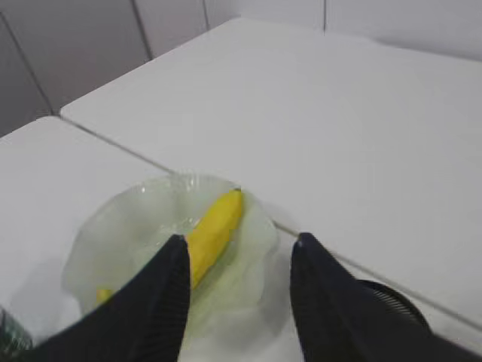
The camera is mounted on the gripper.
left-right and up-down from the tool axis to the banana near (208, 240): Left 0.029 m; down 0.168 m.
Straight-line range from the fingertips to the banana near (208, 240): 0.290 m.
